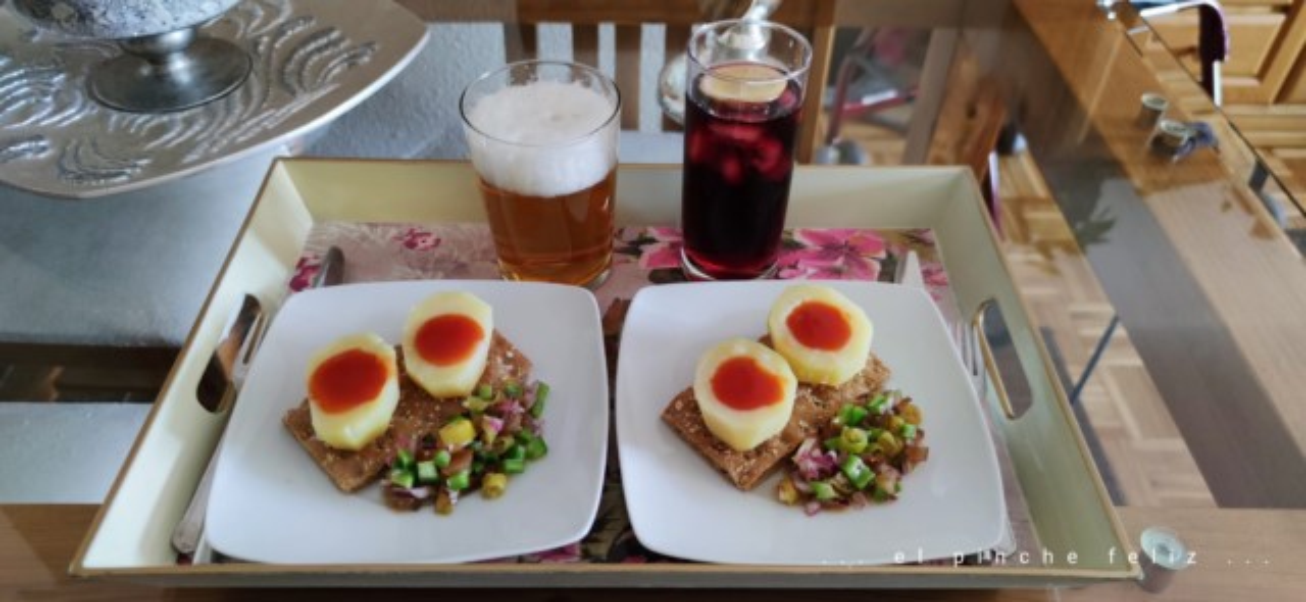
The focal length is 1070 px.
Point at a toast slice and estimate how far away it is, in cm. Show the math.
Location: (403, 419)
Edges: (317, 462), (527, 358)
Apparent size = sqrt((527 - 317)**2 + (462 - 358)**2) = 234 px
Real size ~ 11.9 cm
Depth = focal length * real size / apparent size = 1070 * 11.9 / 234 = 54.4 cm
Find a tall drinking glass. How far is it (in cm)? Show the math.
Location: (739, 145)
Edges: (725, 278), (754, 21)
Apparent size = sqrt((754 - 725)**2 + (278 - 21)**2) = 259 px
Real size ~ 14.8 cm
Depth = focal length * real size / apparent size = 1070 * 14.8 / 259 = 61.1 cm
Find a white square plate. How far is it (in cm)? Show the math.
Location: (362, 523)
Edges: (215, 482), (607, 392)
Apparent size = sqrt((607 - 215)**2 + (482 - 392)**2) = 402 px
Real size ~ 19.6 cm
Depth = focal length * real size / apparent size = 1070 * 19.6 / 402 = 52.2 cm
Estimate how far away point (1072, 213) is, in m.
0.790
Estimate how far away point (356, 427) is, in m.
0.515
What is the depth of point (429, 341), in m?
0.552
